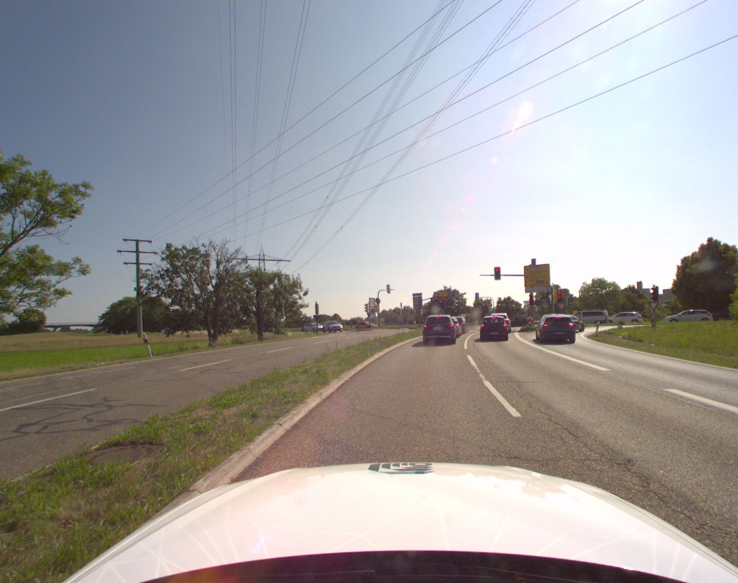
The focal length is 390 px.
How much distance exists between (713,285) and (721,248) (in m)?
4.61

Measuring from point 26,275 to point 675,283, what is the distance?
2482 inches

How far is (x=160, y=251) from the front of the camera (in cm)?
2438

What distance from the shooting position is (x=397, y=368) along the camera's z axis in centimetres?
1095

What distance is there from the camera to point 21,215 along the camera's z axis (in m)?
14.2

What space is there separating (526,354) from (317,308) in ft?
98.8

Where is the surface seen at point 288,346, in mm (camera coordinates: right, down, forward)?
(-4207, 2944, 20847)

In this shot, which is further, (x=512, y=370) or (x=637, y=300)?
(x=637, y=300)

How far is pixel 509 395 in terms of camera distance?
6967 mm

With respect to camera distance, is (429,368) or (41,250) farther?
(41,250)

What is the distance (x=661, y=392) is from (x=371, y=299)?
46611 mm

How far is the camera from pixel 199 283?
25044mm

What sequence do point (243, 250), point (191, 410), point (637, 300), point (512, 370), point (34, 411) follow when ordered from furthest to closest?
point (637, 300), point (243, 250), point (512, 370), point (34, 411), point (191, 410)

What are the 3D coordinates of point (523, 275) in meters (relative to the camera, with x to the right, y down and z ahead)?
(15.90, -1.60, 38.79)

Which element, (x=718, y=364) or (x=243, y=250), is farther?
(x=243, y=250)

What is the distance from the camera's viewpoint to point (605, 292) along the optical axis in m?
74.7

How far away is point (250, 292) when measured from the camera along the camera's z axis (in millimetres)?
30179

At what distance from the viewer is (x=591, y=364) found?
1094cm

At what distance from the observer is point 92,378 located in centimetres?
1056

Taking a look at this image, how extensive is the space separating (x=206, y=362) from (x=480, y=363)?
9482 mm

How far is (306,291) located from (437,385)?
25134mm

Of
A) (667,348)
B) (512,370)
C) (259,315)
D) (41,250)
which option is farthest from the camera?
(259,315)

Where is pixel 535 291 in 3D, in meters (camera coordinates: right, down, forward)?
(16.97, 0.05, 38.37)
